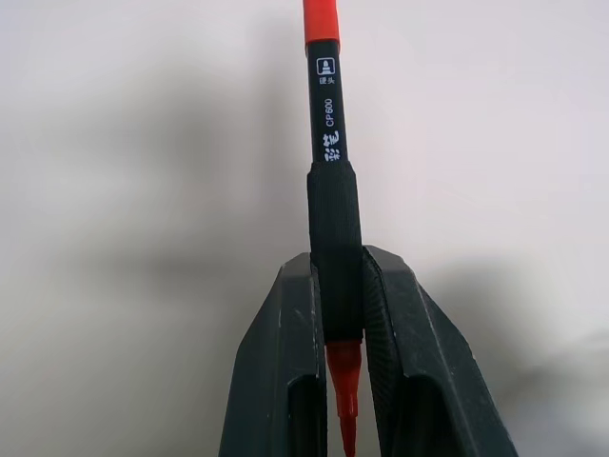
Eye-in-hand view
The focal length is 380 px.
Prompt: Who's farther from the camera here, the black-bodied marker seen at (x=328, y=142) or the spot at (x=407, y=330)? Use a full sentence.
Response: Seen from the camera, of the black-bodied marker seen at (x=328, y=142) and the spot at (x=407, y=330) the further one is the black-bodied marker seen at (x=328, y=142).

